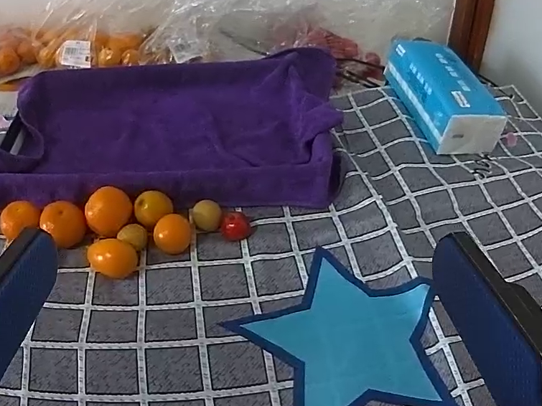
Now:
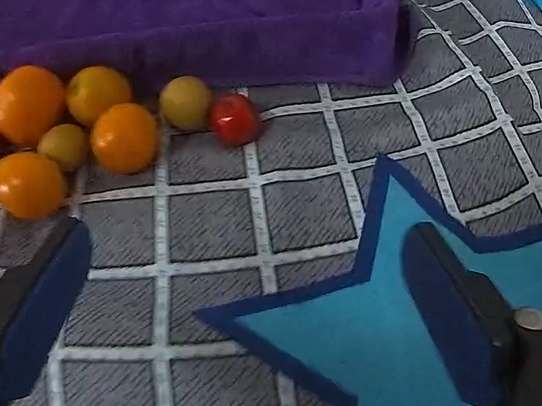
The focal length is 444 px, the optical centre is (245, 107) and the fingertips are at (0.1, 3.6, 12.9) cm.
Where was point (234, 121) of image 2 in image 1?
[235, 227]
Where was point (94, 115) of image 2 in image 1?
[154, 219]
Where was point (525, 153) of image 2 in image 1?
[402, 244]
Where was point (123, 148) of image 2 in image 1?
[173, 239]
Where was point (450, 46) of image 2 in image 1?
[365, 182]
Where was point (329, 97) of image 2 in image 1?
[289, 214]
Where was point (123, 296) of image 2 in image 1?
[177, 317]
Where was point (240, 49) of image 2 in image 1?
[236, 185]
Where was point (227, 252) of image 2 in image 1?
[233, 295]
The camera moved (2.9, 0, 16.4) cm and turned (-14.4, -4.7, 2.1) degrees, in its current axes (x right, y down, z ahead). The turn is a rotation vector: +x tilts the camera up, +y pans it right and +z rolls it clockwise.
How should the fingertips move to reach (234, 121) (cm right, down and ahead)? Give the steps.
In image 1: (235, 227)
Lens distortion: small
With the camera's turn undone = (235, 227) rotated by (14.4, 4.7, -2.1) degrees = (274, 112)
Parallax in x = 274 − 234 = 40 px
Pixels from centre = 274 − 245 = 29 px
Depth = (focal length × move right − pixels from centre × move ahead) / parallax = (444 × 2.9 − 29 × 16.4) / 40 = (1287.6 − 475.6) / 40 = 812 / 40 = 20.3 cm
Right of the camera = (x − centre x) × depth / focal length = (234 − 245) × 20.3 / 444 = -0.5 cm
Down from the camera = (y − centre y) × depth / focal length = (121 − 107) × 20.3 / 444 = 0.6 cm
Offset = (right, down, depth) − fingertips = (-0.5, 0.6, 20.3) − (0.1, 3.6, 12.9) = (-0.6, -3.0, 7.4) cm
Between the fingers? no
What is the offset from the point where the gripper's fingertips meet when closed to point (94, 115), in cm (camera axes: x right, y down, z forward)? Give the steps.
In image 1: (154, 219)
Lens distortion: small
With the camera's turn undone = (154, 219) rotated by (14.4, 4.7, -2.1) degrees = (196, 107)
Parallax in x = 196 − 94 = 102 px
Pixels from centre = 196 − 245 = -49 px
Depth = (focal length × move right − pixels from centre × move ahead) / parallax = (444 × 2.9 − (-49) × 16.4) / 102 = (1287.6 − (-803.6)) / 102 = 2091.2 / 102 = 20.5 cm
Right of the camera ≈ -7.3 cm
Down from the camera ≈ 0.4 cm
Offset = (right, down, depth) − fingertips = (-7.3, 0.4, 20.5) − (0.1, 3.6, 12.9) = (-7.4, -3.2, 7.6) cm
Between the fingers? no
